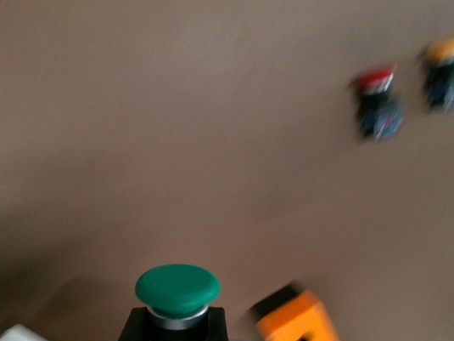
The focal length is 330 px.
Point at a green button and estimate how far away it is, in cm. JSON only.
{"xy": [176, 289], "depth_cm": 14.5}
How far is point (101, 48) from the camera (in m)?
0.330
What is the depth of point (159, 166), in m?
0.376
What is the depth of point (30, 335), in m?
0.393
